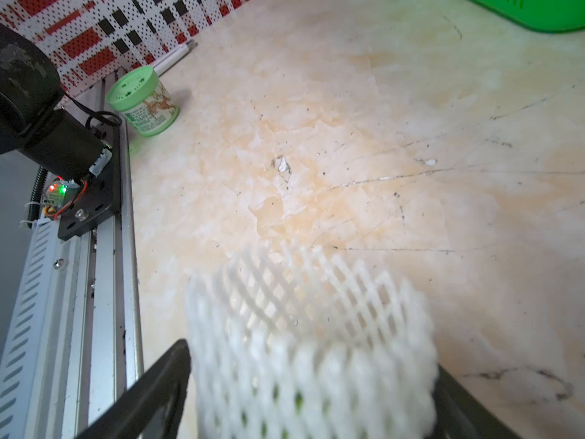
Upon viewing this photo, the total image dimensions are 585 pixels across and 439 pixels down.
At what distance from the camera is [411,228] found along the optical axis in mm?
163

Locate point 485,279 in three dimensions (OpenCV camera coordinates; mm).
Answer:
(106, 31, 137)

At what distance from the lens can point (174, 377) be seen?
8.5 cm

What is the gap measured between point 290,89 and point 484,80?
18.1 centimetres

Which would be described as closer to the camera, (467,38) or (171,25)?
(467,38)

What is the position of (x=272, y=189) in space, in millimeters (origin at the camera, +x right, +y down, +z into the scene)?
(-18, -25, 215)

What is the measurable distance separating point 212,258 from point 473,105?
23.6cm

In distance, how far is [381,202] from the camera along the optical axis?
179mm

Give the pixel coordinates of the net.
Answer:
(309,342)

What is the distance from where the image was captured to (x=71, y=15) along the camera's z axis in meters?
0.427

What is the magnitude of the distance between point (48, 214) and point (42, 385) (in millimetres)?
186

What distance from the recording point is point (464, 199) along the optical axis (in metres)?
0.162

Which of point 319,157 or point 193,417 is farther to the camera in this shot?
point 319,157

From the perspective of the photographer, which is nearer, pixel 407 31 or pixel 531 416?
pixel 531 416

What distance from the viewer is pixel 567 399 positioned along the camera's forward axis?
10.8 centimetres

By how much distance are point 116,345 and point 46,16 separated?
561 mm

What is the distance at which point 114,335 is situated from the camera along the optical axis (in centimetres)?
19.0

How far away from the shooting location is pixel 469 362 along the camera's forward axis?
12.3 cm
